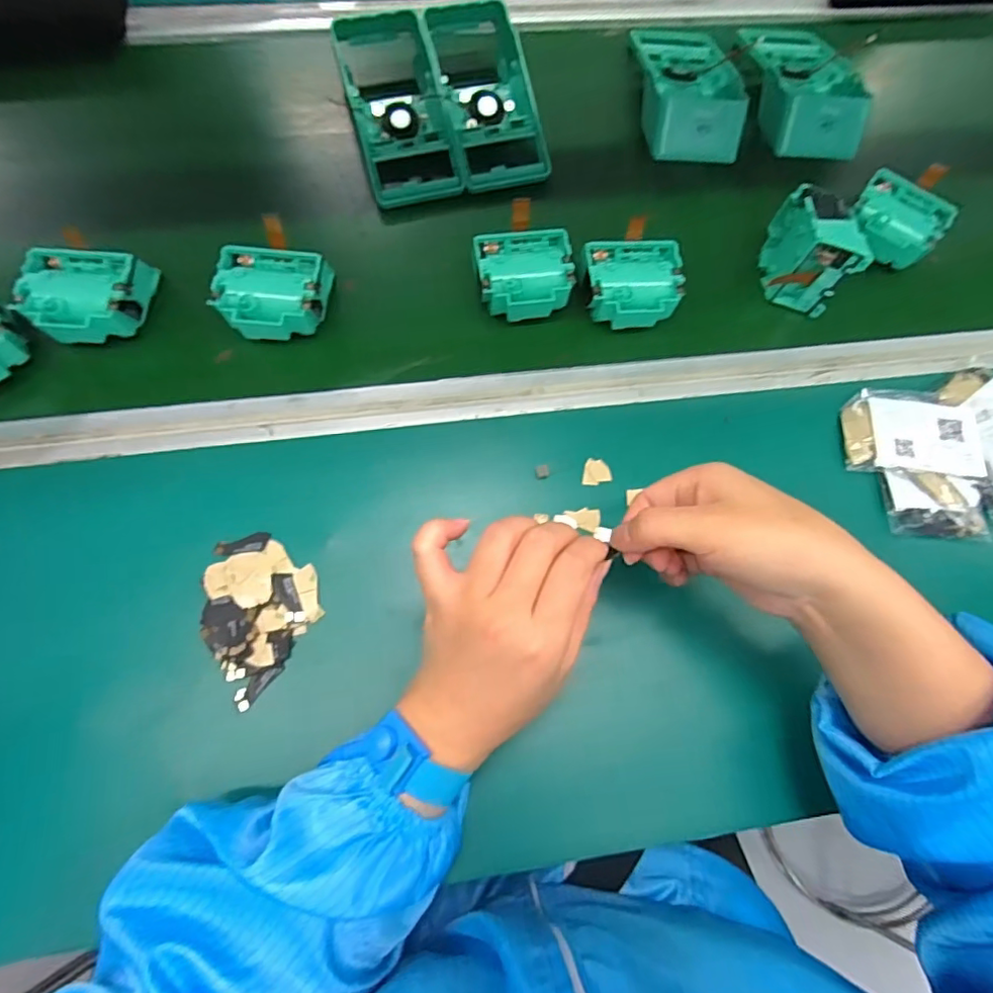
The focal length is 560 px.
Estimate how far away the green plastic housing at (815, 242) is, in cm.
45.6
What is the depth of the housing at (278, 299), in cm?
43.9
